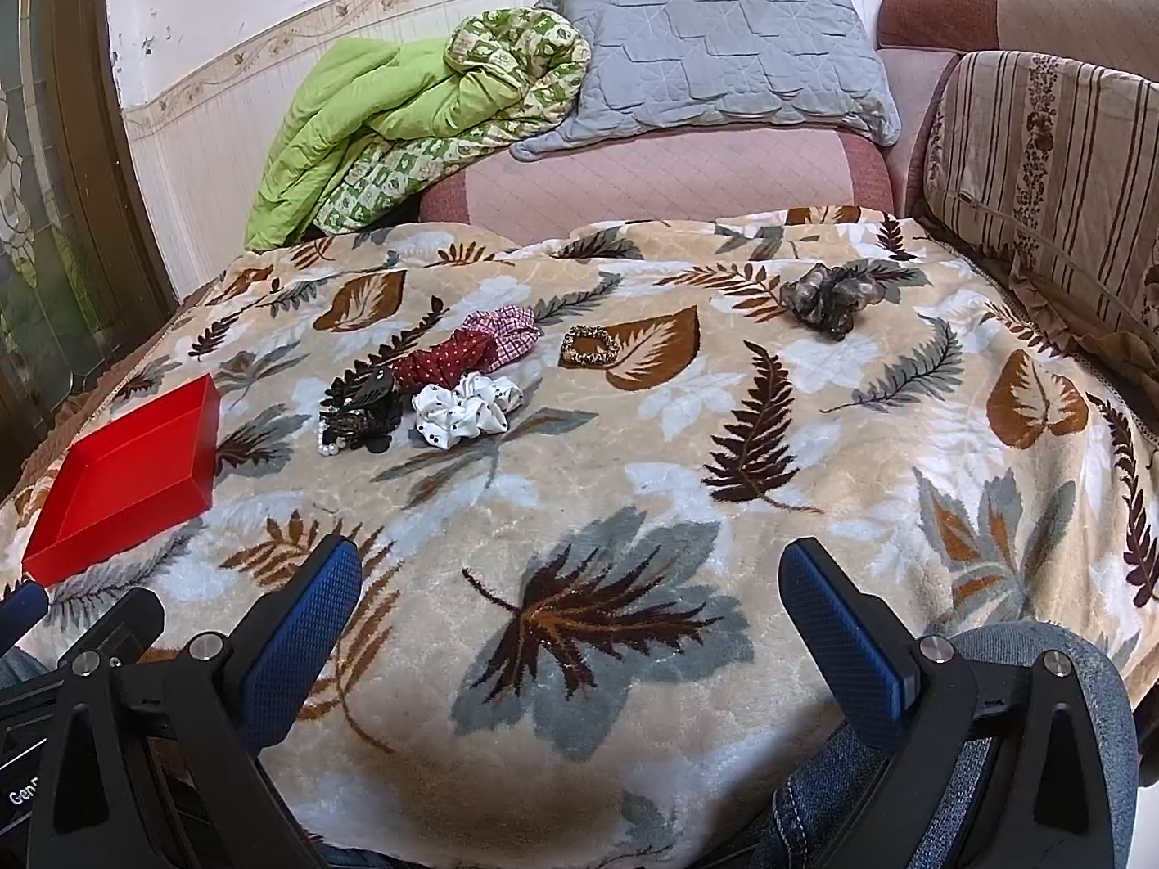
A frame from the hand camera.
How much is the distance from the dark grey scrunchie at (827, 298) to the grey pillow at (712, 48)?

20.2 inches

Figure out the length of the white dotted scrunchie at (466, 412).

3.5 inches

Which of the pink sofa at (663, 171) and the leopard scrunchie at (591, 345) is at the greater distance from the camera?

The pink sofa

Estimate depth: the white dotted scrunchie at (466, 412).

14.5 inches

Estimate the distance that separates the pink sofa at (663, 171) and the red dotted scrunchie at (450, 355).

19.1 inches

Estimate the real-world distance between the white dotted scrunchie at (466, 412) and the checked scrunchie at (511, 330).

5.4 inches

